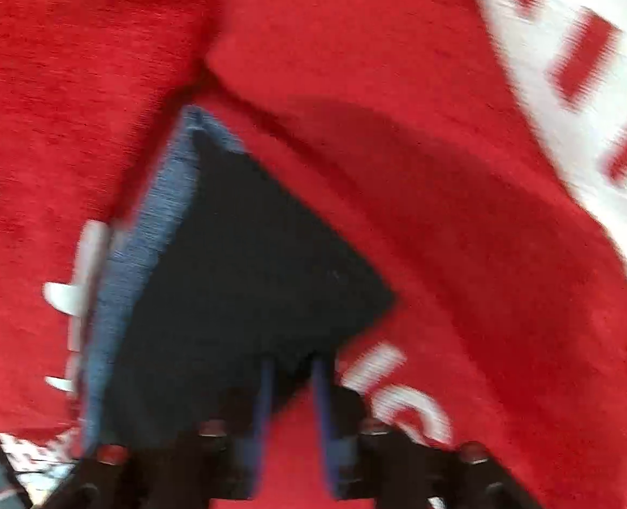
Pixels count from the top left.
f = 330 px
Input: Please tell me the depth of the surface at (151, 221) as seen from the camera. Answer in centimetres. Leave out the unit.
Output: 19.0
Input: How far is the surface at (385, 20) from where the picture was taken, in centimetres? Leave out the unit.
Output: 12.2
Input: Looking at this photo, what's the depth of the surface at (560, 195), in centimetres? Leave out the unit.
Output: 9.1
